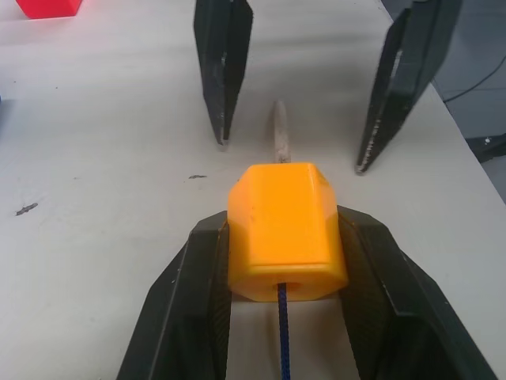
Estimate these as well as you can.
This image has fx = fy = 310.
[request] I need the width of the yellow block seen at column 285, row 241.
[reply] 28 millimeters
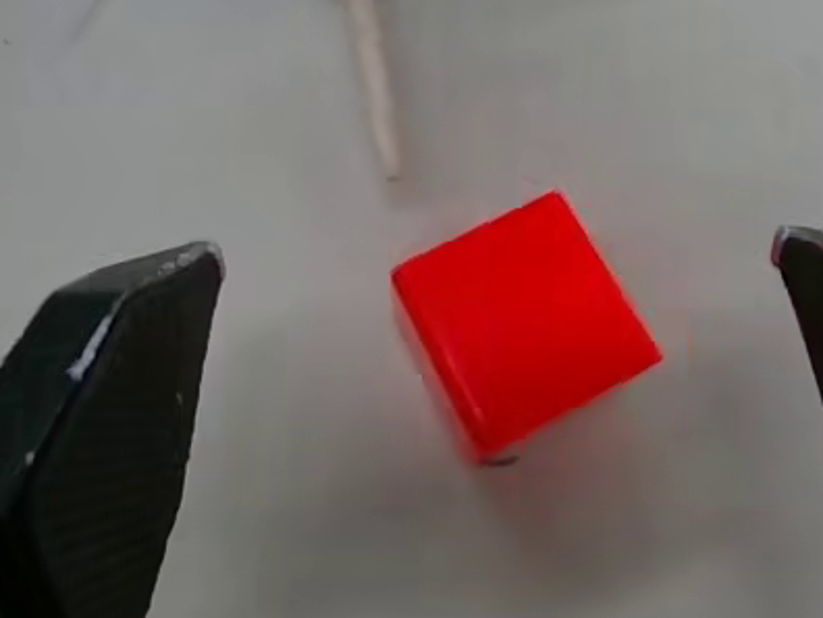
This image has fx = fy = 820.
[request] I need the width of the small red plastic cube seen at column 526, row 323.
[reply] 27 millimeters
